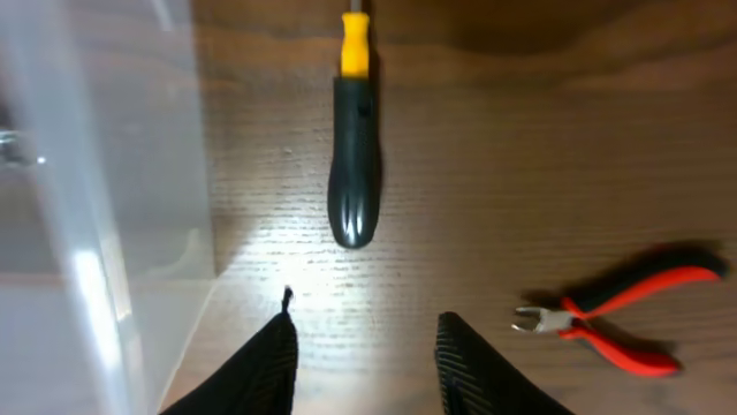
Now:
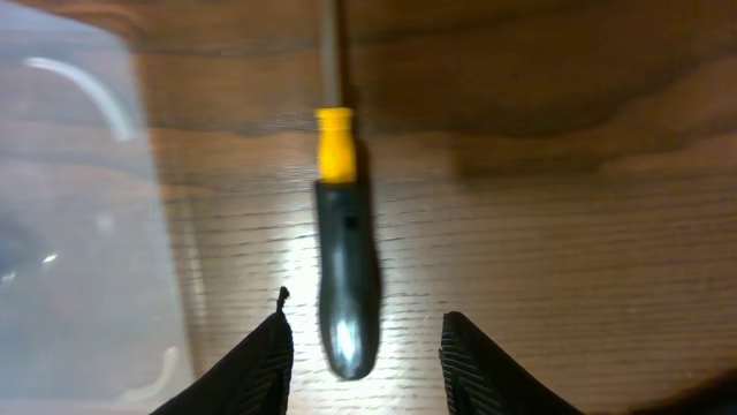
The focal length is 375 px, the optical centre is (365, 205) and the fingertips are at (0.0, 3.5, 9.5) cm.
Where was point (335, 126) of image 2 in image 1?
[355, 29]
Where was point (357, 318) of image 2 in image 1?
[363, 195]
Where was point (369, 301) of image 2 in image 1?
[372, 181]
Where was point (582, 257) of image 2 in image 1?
[539, 157]
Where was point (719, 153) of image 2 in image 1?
[644, 78]
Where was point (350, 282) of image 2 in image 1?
[358, 165]
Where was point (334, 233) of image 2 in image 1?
[348, 119]
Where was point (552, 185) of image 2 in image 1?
[522, 95]
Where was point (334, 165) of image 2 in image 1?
[352, 62]
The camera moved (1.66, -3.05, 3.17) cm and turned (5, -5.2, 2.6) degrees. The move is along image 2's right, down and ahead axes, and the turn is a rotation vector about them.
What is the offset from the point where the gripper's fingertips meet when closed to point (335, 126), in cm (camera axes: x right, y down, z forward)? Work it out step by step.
Match in image 1: (355, 29)
Lens distortion: small
Corrected for the turn = (355, 29) rotated by (-5, 5.2, -2.6) degrees = (382, 67)
Disparity in y = 67 - 126 = -59 px
Pixels from centre = 67 - 205 = -138 px
Depth = (focal length * move down - pixels from centre * move ahead) / disparity = (375 * (-3.05) - (-138) * 3.17) / (-59) = (-1143.75 - (-437.46)) / (-59) = -706.29 / (-59) = 12.0 cm
Right of the camera = (x - centre x) * depth / focal length = (335 - 365) * 12.0 / 375 = -1.0 cm
Down from the camera = (y - centre y) * depth / focal length = (126 - 205) * 12.0 / 375 = -2.5 cm
Offset = (right, down, depth) - fingertips = (-1.0, -2.5, 12.0) - (0.0, 3.5, 9.5) = (-1.0, -6.0, 2.5) cm
Between the fingers? no
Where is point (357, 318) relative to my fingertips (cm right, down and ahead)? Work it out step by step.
Match in image 1: (363, 195)
Lens distortion: small
Corrected for the turn = (363, 195) rotated by (-5, 5.2, -2.6) degrees = (397, 227)
Disparity in y = 227 - 318 = -91 px
Pixels from centre = 227 - 205 = 22 px
Depth = (focal length * move down - pixels from centre * move ahead) / disparity = (375 * (-3.05) - 22 * 3.17) / (-91) = (-1143.75 - 69.74) / (-91) = -1213.49 / (-91) = 13.3 cm
Right of the camera = (x - centre x) * depth / focal length = (357 - 365) * 13.3 / 375 = -0.3 cm
Down from the camera = (y - centre y) * depth / focal length = (318 - 205) * 13.3 / 375 = 4.0 cm
Offset = (right, down, depth) - fingertips = (-0.3, 4.0, 13.3) - (0.0, 3.5, 9.5) = (-0.3, 0.5, 3.8) cm
Between the fingers? no
